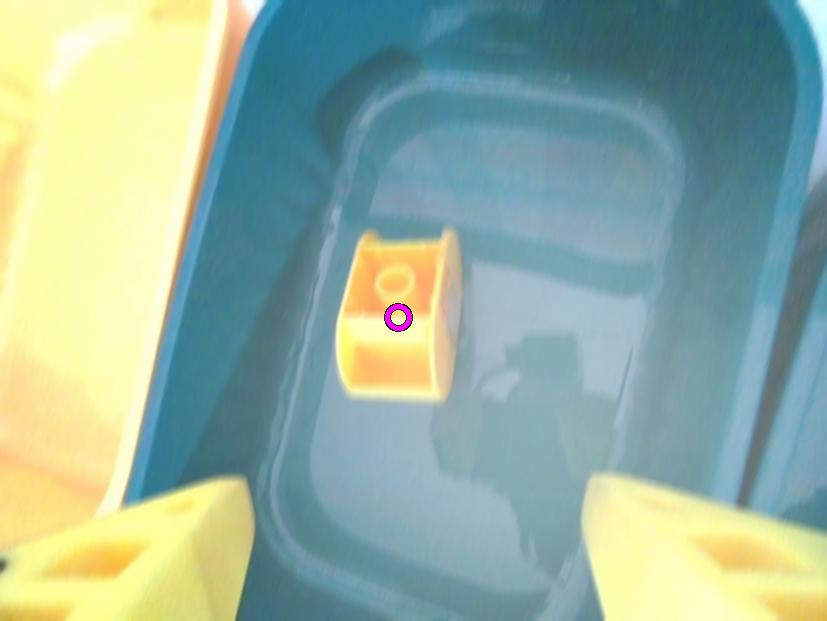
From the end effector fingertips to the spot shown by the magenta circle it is seven centimetres.
